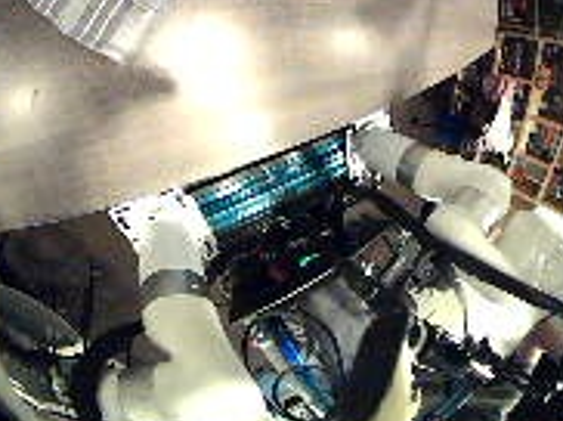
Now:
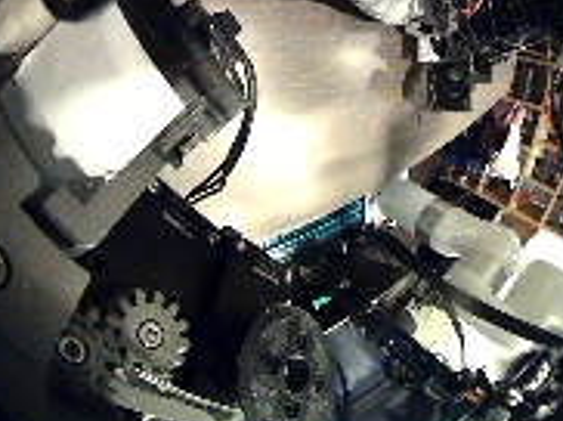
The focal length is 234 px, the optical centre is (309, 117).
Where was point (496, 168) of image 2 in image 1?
[489, 143]
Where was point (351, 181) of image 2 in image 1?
[325, 106]
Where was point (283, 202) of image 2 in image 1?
[250, 123]
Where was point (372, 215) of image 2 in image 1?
[356, 167]
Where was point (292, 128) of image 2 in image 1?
[254, 44]
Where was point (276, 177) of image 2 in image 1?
[242, 94]
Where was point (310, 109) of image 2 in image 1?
[272, 28]
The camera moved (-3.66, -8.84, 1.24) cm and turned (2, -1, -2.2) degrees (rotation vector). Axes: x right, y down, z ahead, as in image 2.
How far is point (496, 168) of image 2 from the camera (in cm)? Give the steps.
In image 1: (489, 143)
Lens distortion: too large to triangulate
Estimated depth: about 126.0 cm
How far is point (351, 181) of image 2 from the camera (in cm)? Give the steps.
In image 1: (325, 106)
Lens distortion: small
Without the rotation = (325, 106) rotated by (-2, 1, 2.2) degrees = (329, 115)
Shift in y = 115 - 181 = -66 px
Pixels from centre = 115 - 117 = -2 px
Depth = (focal length * move down - pixels from centre * move ahead) / shift = (234 * (-8.84) - (-2) * 1.24) / (-66) = (-2068.56 - (-2.48)) / (-66) = -2066.08 / (-66) = 31.3 cm
